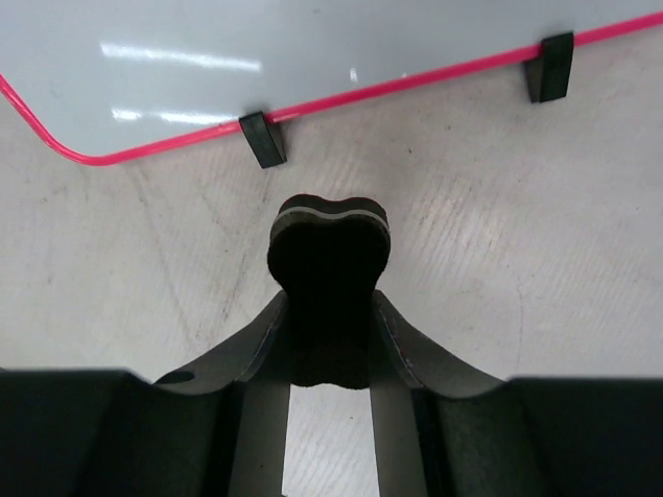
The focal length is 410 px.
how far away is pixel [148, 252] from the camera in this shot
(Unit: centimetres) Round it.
Somewhere near 27 centimetres.
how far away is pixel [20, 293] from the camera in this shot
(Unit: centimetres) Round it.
Somewhere near 28 centimetres.
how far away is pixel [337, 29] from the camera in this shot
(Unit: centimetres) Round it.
Somewhere near 20 centimetres.
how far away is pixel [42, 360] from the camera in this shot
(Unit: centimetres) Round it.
Somewhere near 29 centimetres.
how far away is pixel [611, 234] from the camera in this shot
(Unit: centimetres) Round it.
Somewhere near 22 centimetres.
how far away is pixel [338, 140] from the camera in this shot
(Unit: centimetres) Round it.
Somewhere near 24 centimetres.
